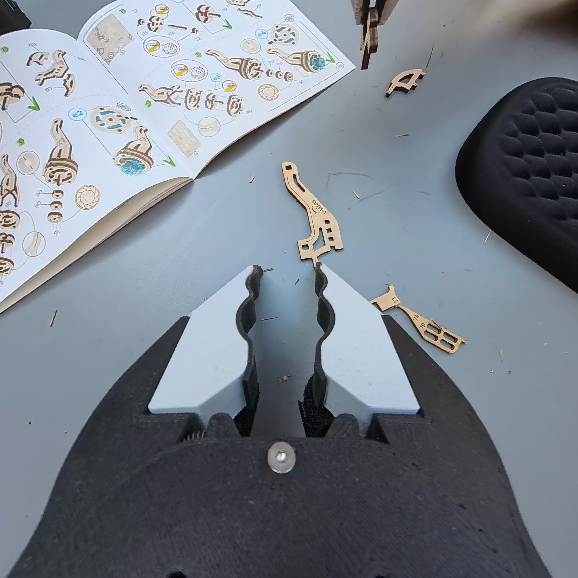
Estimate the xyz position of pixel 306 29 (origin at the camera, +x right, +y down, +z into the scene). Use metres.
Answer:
(0.013, -0.202, 0.189)

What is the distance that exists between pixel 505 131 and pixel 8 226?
31.9 cm

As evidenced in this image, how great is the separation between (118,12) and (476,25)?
0.911 feet

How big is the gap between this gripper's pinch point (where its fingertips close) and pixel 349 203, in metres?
0.06

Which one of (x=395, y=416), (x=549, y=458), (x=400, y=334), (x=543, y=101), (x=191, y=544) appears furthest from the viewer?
(x=543, y=101)

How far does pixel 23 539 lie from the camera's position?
0.13 m

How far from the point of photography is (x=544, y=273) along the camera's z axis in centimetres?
16.5

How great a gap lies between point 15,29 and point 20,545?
12.57 inches

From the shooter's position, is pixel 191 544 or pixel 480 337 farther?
pixel 480 337

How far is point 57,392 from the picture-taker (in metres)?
0.14

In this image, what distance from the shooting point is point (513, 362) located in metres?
0.15

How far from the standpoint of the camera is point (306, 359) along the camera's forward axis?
0.15m

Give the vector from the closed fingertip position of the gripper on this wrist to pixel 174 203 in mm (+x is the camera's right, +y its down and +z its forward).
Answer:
(-75, -43, 8)

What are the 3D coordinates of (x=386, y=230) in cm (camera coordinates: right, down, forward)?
(6.6, -4.0, 16.6)

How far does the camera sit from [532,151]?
0.16 m

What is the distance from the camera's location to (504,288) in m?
0.16

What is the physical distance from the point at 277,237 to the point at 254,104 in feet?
0.32

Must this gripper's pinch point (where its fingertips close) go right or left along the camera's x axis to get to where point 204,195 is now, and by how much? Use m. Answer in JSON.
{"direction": "left", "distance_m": 0.056}

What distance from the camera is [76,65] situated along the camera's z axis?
0.528 ft

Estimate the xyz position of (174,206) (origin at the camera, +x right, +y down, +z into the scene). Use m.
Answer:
(-0.076, -0.055, 0.161)

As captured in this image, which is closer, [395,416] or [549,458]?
[395,416]

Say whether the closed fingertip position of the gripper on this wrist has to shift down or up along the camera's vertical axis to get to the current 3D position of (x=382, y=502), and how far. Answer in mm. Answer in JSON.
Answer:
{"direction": "down", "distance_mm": 53}

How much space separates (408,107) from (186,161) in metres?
0.17

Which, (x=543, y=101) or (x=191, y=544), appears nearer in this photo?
(x=191, y=544)

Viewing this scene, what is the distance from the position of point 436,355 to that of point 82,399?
0.21 metres

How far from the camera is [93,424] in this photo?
0.06 m

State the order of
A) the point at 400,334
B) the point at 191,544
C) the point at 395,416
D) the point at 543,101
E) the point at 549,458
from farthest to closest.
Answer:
the point at 543,101 > the point at 549,458 > the point at 400,334 > the point at 395,416 > the point at 191,544
